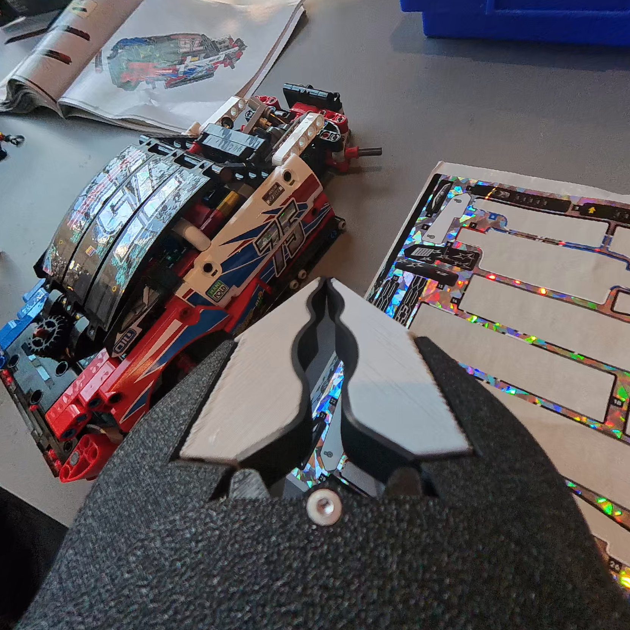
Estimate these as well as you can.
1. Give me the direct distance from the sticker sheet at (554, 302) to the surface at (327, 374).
11.5 cm
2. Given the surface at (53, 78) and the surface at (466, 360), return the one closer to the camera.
The surface at (466, 360)
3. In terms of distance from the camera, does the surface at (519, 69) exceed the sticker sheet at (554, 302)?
Yes
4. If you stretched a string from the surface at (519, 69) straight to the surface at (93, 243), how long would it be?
28.0 cm
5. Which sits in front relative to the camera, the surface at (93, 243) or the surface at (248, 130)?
The surface at (93, 243)
